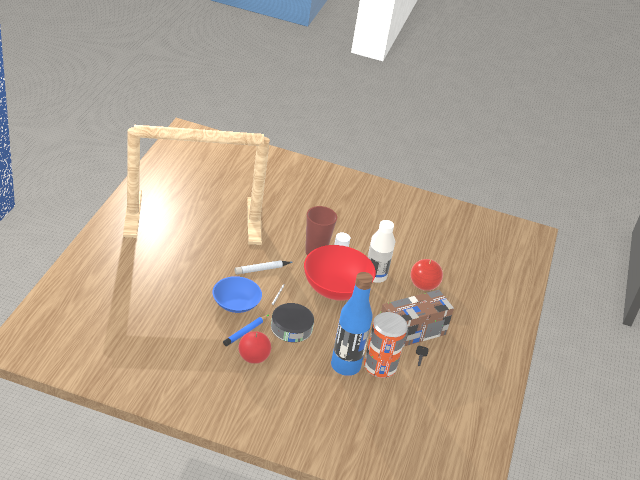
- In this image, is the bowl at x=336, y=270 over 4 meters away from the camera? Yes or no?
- No
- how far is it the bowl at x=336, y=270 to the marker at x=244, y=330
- 0.28 meters
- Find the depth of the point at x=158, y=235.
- 2.18 meters
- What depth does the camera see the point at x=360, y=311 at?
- 1.84 meters
